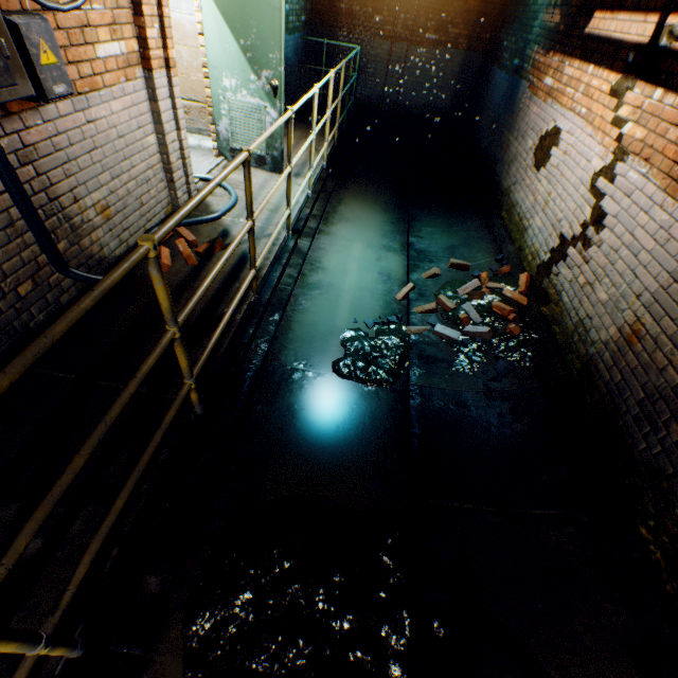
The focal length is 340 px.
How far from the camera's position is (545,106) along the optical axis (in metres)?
4.99

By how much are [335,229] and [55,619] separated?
5.94 meters

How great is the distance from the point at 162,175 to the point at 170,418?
10.0 feet

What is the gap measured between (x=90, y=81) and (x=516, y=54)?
7.68 m

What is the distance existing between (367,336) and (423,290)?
4.25 ft

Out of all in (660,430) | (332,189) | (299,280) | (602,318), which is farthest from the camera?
(332,189)

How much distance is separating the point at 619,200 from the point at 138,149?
458 cm

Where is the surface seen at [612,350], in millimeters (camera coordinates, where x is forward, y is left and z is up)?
(2902, -2345, -95)

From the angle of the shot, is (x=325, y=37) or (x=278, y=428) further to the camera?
(x=325, y=37)

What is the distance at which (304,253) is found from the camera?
535cm

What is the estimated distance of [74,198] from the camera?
268 centimetres

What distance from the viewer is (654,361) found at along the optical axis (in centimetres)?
250

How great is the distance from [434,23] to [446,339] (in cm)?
941

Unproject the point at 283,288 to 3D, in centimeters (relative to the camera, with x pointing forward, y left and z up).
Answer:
(467, 77, 69)

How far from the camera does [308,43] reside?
8.65 metres

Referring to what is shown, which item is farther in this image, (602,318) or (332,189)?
(332,189)

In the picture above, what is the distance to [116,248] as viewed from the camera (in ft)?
10.7

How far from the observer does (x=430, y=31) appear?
350 inches

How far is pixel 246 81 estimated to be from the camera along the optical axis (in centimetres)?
448

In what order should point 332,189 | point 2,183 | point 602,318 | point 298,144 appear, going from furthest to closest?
1. point 332,189
2. point 298,144
3. point 602,318
4. point 2,183

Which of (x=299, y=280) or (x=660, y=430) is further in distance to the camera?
(x=299, y=280)

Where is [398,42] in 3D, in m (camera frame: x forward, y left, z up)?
(9.15, -1.62, 7.99)

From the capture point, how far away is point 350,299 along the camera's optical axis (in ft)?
16.1
